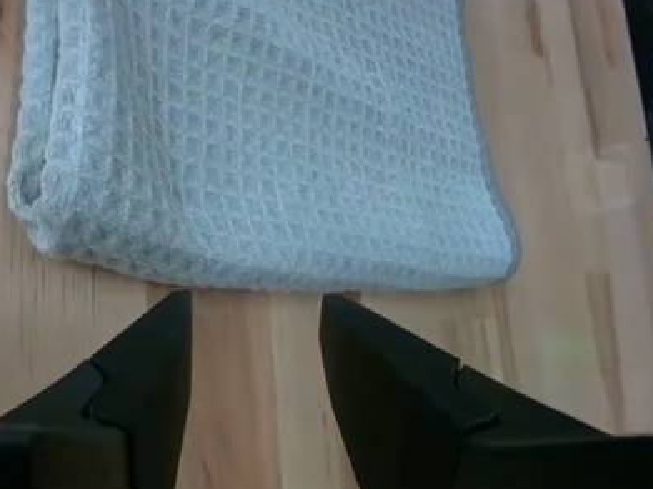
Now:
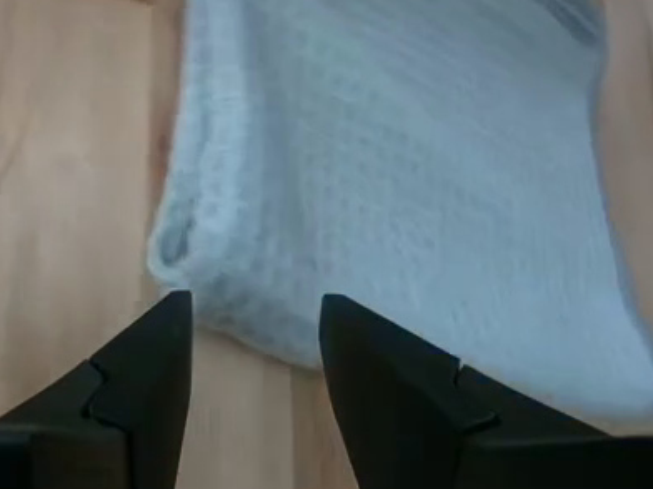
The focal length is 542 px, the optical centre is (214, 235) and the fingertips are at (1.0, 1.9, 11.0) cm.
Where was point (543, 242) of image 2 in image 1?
[414, 139]
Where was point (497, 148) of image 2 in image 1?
[374, 46]
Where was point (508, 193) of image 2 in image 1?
[380, 93]
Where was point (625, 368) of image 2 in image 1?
[483, 241]
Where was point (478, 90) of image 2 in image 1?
out of view
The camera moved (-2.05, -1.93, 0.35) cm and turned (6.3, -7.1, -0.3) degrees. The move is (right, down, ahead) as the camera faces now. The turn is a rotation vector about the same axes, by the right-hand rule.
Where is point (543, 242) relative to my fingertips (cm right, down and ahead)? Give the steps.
Match in image 1: (414, 139)
Lens distortion: small
With the camera's turn undone = (414, 139) rotated by (-6.3, 7.1, 0.3) degrees = (491, 197)
Parallax in x = 491 - 543 = -52 px
Pixels from centre = 491 - 214 = 277 px
Depth = (focal length * move right - pixels from centre * move ahead) / parallax = (542 * (-2.05) - 277 * 0.35) / (-52) = (-1111.1 - 96.95) / (-52) = -1208.05 / (-52) = 23.2 cm
Right of the camera ~ 14.2 cm
Down from the camera ~ 0.3 cm
Offset = (right, down, depth) - fingertips = (14.2, 0.3, 23.2) - (1.0, 1.9, 11.0) = (13.2, -1.6, 12.2) cm
Between the fingers? no
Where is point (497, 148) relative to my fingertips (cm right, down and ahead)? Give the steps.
Match in image 1: (374, 46)
Lens distortion: small
With the camera's turn undone = (374, 46) rotated by (-6.3, 7.1, 0.3) degrees = (445, 105)
Parallax in x = 445 - 497 = -52 px
Pixels from centre = 445 - 214 = 231 px
Depth = (focal length * move right - pixels from centre * move ahead) / parallax = (542 * (-2.05) - 231 * 0.35) / (-52) = (-1111.1 - 80.85) / (-52) = -1191.95 / (-52) = 22.9 cm
Right of the camera = (x - centre x) * depth / focal length = (497 - 214) * 22.9 / 542 = 12.0 cm
Down from the camera = (y - centre y) * depth / focal length = (148 - 235) * 22.9 / 542 = -3.7 cm
Offset = (right, down, depth) - fingertips = (12.0, -3.7, 22.9) - (1.0, 1.9, 11.0) = (11.0, -5.6, 11.9) cm
Between the fingers? no
